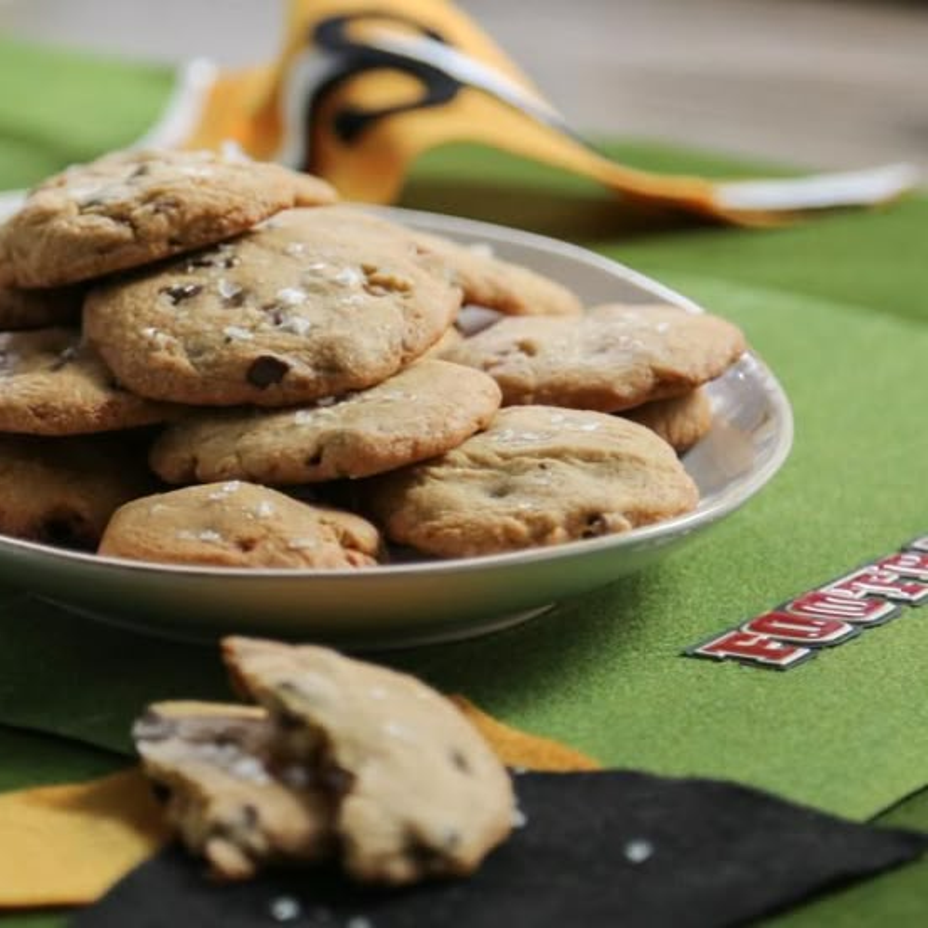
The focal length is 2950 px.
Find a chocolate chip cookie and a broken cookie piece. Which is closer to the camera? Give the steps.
Chocolate chip cookie: at (276, 315), depth ≈ 59.9 cm
Broken cookie piece: at (382, 759), depth ≈ 51.3 cm
Depths: 51.3 < 59.9
Closer to the camera: broken cookie piece
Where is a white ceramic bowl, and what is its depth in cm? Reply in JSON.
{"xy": [229, 589], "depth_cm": 55.7}
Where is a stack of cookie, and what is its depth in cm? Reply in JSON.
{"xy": [261, 380], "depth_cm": 58.7}
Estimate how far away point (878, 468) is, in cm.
70.5
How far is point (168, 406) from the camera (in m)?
0.600
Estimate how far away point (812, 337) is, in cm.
80.7
